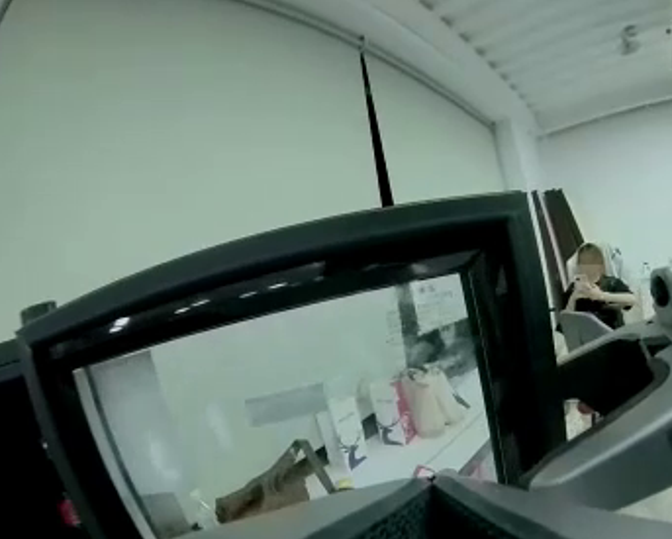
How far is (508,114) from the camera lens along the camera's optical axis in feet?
8.848

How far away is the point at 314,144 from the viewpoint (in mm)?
1459

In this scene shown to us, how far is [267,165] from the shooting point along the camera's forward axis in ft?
4.232

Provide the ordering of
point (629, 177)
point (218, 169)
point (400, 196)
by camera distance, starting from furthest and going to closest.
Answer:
1. point (629, 177)
2. point (400, 196)
3. point (218, 169)

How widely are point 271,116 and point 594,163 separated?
3562mm

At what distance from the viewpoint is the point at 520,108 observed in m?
2.809

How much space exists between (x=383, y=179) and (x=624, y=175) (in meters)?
3.070

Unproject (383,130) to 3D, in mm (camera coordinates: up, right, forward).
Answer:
(842, 245, 1755)

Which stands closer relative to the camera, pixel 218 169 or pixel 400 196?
pixel 218 169

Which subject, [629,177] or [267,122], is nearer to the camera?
[267,122]

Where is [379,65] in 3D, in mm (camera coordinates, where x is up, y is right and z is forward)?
(1366, 205, 1859)

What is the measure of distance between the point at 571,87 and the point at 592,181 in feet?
3.724

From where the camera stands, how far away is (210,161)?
1.146 m

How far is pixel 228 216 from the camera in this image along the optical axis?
114.8cm

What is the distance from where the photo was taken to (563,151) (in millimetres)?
2948

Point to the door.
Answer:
(296, 361)

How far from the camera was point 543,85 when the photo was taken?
251.9 centimetres

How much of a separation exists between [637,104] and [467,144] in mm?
2402
